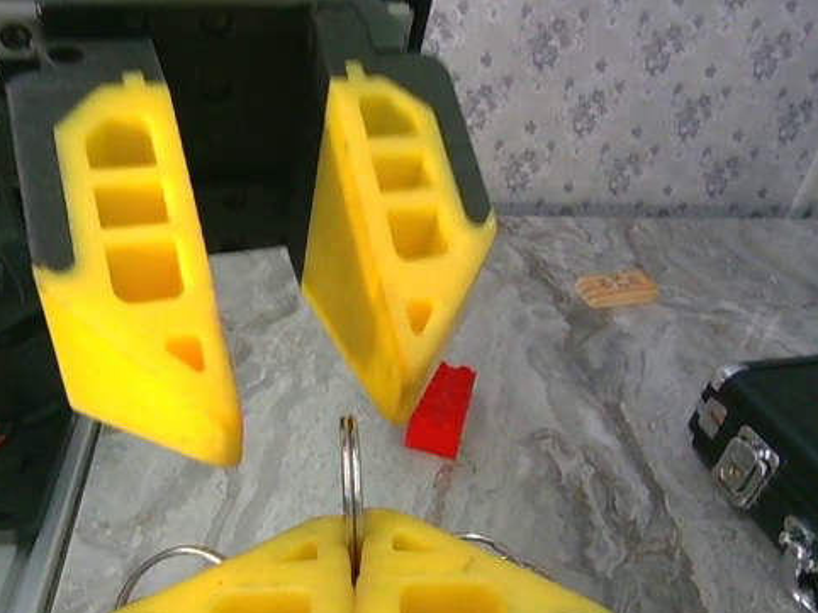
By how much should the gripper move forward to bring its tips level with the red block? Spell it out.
Two hundred fifty-three millimetres

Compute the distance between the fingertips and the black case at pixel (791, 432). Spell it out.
Three hundred thirty-five millimetres

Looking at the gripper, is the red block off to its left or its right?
Right

